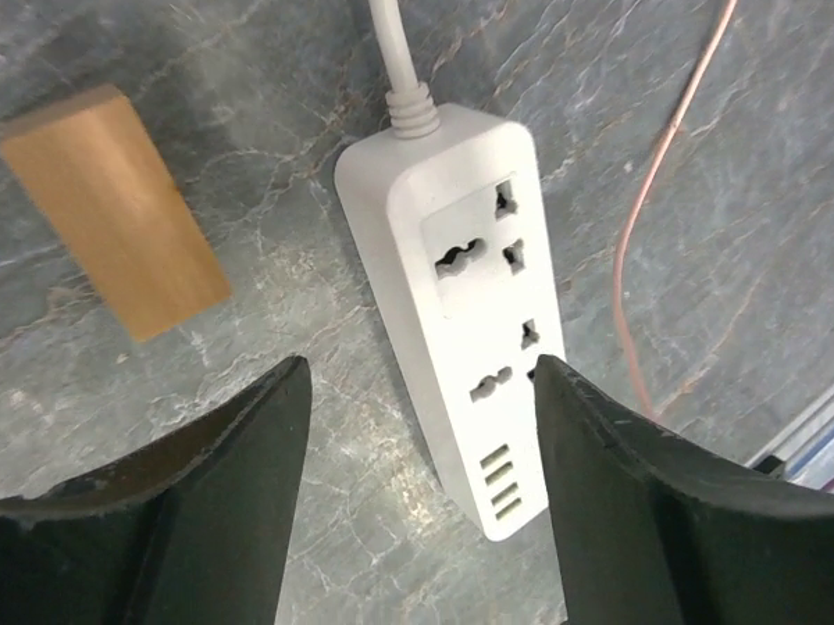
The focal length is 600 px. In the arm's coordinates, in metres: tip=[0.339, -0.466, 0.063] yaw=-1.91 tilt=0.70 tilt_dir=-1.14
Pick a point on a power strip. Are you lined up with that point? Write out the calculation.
Power strip: pixel (462, 306)
Where the gripper would land if it went straight down: (336, 298)
Gap right in the picture ≈ 0.025 m
Gap up in the picture ≈ 0.004 m
Picture right, in the arm's axes = (cos(yaw), sin(yaw)) = (cos(-1.91), sin(-1.91)) = (-0.333, -0.943)
Picture up, in the arm's axes = (-sin(yaw), cos(yaw)) = (0.943, -0.333)
Move = gap right · picture right + gap up · picture up = 0.025 · (-0.333, -0.943) + 0.004 · (0.943, -0.333) = (-0.005, -0.025) m
Target = tip + move = (0.339, -0.466) + (-0.005, -0.025) = (0.334, -0.491) m
Length of the move = √((-0.005)² + (-0.025)²) = 0.025 m
Lined up (within 0.02 m)? 0.025 ≥ 0.02, so no
